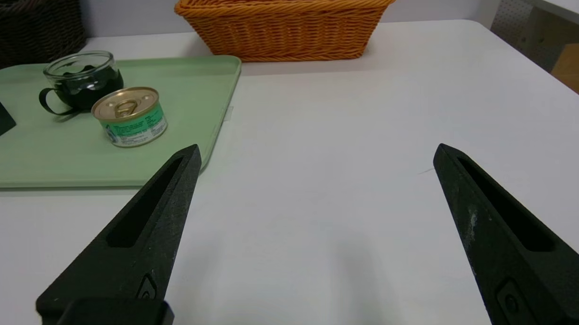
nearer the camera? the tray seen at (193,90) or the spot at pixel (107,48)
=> the tray seen at (193,90)
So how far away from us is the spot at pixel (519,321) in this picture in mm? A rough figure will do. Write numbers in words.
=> sixty-nine millimetres
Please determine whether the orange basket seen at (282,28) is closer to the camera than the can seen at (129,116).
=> no
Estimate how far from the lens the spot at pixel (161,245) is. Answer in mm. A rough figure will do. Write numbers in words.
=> eighty-two millimetres
